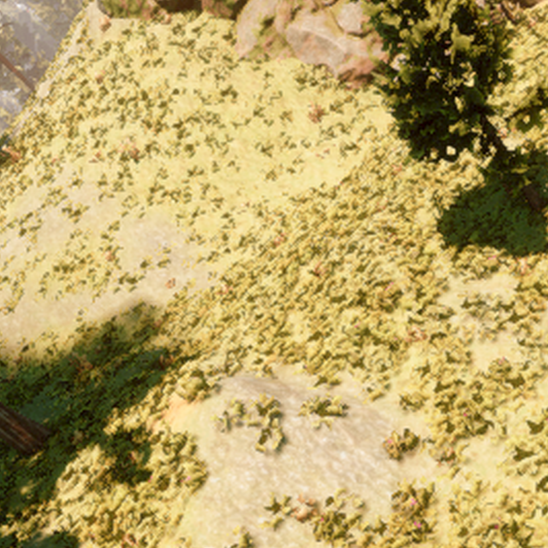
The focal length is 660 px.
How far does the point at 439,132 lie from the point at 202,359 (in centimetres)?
754

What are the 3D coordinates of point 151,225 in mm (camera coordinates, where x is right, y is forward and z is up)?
(-3935, 25129, 1397)

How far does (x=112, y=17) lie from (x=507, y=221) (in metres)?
19.7

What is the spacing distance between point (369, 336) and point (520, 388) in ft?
12.2

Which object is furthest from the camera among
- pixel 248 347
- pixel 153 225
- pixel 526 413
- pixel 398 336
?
pixel 153 225

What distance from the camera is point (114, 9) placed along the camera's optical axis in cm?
2898

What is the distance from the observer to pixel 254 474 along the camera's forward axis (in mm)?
12166

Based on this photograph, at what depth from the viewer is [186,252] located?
24.2 meters

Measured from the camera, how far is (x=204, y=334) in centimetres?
1781

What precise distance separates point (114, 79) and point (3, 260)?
25.4 feet

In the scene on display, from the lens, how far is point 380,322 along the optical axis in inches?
563

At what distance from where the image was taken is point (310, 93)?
25.7 m

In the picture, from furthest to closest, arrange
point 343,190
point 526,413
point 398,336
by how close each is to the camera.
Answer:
point 343,190, point 398,336, point 526,413

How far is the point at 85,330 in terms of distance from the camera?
2350cm

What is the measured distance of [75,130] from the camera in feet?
92.3

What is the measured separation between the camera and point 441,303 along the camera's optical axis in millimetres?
13583

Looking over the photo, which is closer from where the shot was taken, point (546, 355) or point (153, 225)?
point (546, 355)

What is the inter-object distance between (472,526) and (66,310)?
58.0 feet

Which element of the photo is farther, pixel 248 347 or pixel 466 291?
pixel 248 347

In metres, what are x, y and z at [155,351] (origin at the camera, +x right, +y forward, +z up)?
(-3.00, 18.54, -2.17)

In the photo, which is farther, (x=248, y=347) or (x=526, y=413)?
(x=248, y=347)

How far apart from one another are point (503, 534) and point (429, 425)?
9.24 ft

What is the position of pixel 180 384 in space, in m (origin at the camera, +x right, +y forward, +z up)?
(-1.86, 14.24, -2.35)
